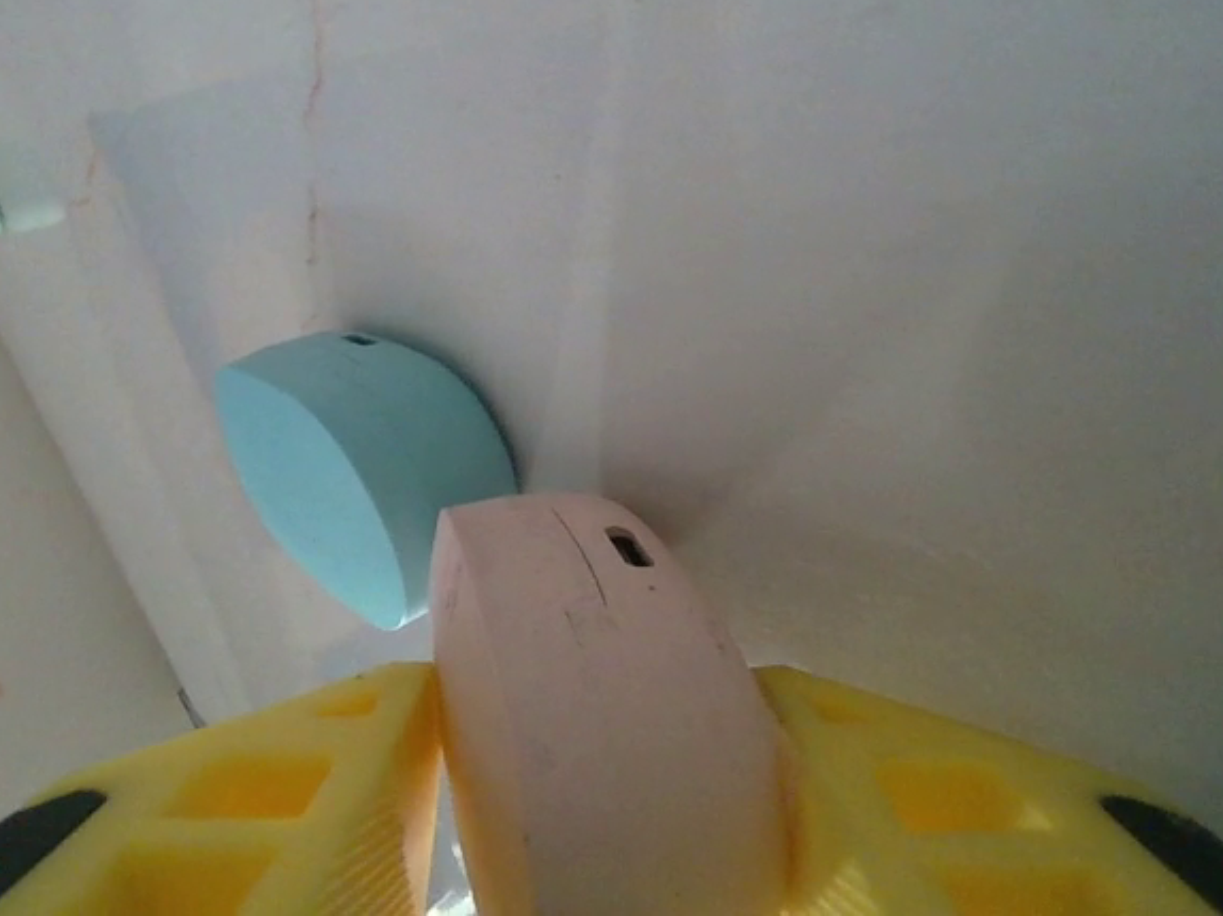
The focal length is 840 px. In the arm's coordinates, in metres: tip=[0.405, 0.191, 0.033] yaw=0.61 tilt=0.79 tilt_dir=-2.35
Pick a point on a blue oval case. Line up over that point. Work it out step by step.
Blue oval case: at (363, 465)
Where the gripper would land: (598, 705)
Gap right in the image ≈ -0.039 m
Gap up in the image ≈ 0.015 m
Image right, in the arm's axes = (cos(yaw), sin(yaw)) = (cos(0.61), sin(0.61)) = (0.820, 0.573)
Image up, in the arm's axes = (-sin(yaw), cos(yaw)) = (-0.573, 0.820)
Move = gap right · image right + gap up · image up = -0.039 · (0.820, 0.573) + 0.015 · (-0.573, 0.820) = (-0.041, -0.010) m
New position = tip + move = (0.405, 0.191) + (-0.041, -0.010) = (0.364, 0.181) m
Distance to move = √((-0.041)² + (-0.010)²) = 0.042 m
Lined up already (within 0.02 m)? 0.042 ≥ 0.02, so no
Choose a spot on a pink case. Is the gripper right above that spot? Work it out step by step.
Pink case: at (599, 725)
Where the gripper would land: (598, 705)
Gap right in the image ≈ 0.013 m
Gap up in the image ≈ 0.022 m, after correcting for the viewing angle (in raw pixels, the point is below the landing spot)
Image right, in the arm's axes = (cos(yaw), sin(yaw)) = (cos(0.61), sin(0.61)) = (0.820, 0.573)
Image up, in the arm's axes = (-sin(yaw), cos(yaw)) = (-0.573, 0.820)
Move = gap right · image right + gap up · image up = 0.013 · (0.820, 0.573) + 0.022 · (-0.573, 0.820) = (-0.002, 0.025) m
New position = tip + move = (0.405, 0.191) + (-0.002, 0.025) = (0.403, 0.216) m
Distance to move = √((-0.002)² + 0.025²) = 0.025 m
Lined up (within 0.02 m)? 0.025 ≥ 0.02, so no
